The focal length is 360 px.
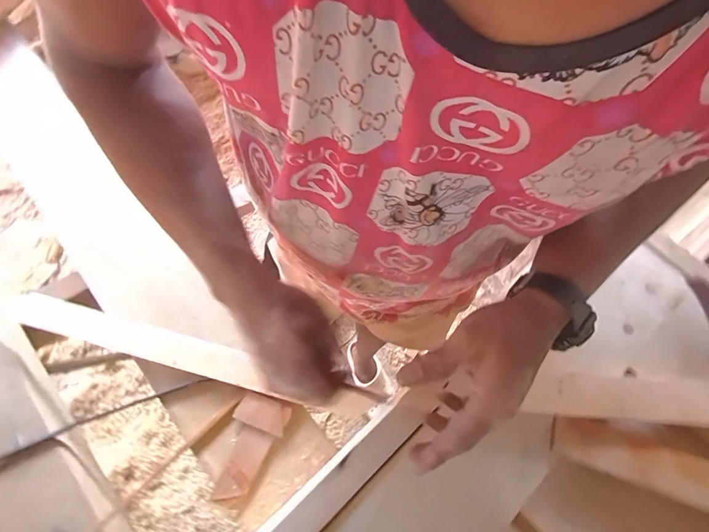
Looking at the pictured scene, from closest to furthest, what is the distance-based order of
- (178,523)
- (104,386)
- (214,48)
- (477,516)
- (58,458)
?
(214,48) < (477,516) < (58,458) < (178,523) < (104,386)

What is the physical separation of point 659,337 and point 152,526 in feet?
4.978

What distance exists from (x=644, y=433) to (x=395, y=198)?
1.328ft

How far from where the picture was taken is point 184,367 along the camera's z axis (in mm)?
529

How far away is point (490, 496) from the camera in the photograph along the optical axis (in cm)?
37.4

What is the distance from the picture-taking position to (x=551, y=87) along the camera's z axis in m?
0.155

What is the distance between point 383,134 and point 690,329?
517mm

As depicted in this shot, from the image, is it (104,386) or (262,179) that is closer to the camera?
(262,179)

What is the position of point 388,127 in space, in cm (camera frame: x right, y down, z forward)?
(1.9, -7.8, 20.0)

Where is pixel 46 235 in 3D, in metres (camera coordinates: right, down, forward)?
(-1.429, -0.141, 1.649)

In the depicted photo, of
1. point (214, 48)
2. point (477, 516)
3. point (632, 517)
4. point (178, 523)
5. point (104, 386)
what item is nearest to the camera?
point (214, 48)

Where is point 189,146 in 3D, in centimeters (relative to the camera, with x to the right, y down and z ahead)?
(-14.5, -10.5, 31.3)

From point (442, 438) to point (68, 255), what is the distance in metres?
1.935

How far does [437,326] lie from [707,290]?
1.498 ft

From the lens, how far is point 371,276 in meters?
0.349

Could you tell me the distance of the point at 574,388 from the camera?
1.358 ft

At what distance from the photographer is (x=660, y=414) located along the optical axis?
1.300ft

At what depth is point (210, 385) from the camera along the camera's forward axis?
1.753ft

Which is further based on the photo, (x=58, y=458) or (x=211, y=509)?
(x=211, y=509)

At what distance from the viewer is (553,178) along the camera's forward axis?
0.671 ft

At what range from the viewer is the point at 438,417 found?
0.341 m

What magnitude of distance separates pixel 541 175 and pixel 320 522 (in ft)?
1.209

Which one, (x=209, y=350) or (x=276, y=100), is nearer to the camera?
(x=276, y=100)
